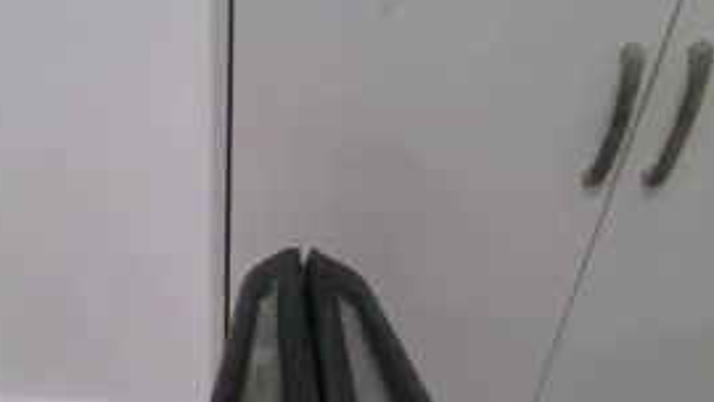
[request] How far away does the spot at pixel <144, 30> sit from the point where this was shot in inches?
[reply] approx. 27.7 inches
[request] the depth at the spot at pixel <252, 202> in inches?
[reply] approx. 19.6 inches
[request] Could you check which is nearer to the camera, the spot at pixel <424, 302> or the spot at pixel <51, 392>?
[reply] the spot at pixel <424, 302>
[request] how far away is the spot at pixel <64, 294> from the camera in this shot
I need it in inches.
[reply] approx. 33.4 inches
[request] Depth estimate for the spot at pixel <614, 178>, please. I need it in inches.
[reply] approx. 20.7 inches
